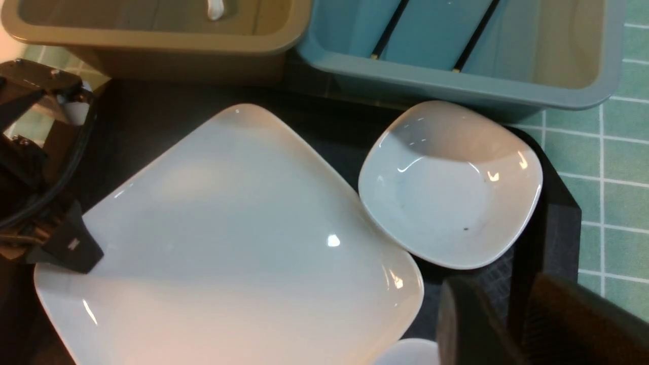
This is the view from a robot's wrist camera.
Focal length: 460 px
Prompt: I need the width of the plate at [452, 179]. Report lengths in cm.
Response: Roughly 12.6 centimeters.

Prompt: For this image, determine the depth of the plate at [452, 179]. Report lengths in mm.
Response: Its depth is about 376 millimeters.

